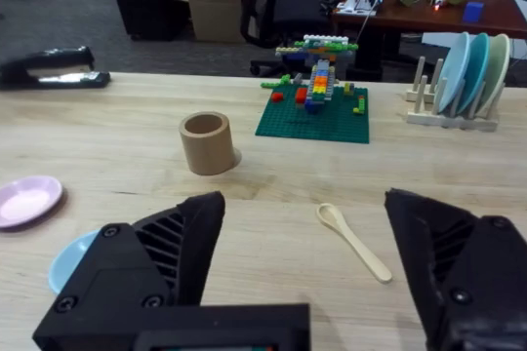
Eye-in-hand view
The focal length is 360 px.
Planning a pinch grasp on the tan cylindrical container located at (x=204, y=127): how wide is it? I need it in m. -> 0.055 m
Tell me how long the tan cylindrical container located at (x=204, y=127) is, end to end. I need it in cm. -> 7.7 cm
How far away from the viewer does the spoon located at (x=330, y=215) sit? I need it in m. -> 0.385 m
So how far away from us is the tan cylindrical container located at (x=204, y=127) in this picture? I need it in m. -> 0.445 m
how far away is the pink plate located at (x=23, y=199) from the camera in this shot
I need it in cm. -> 40.1 cm
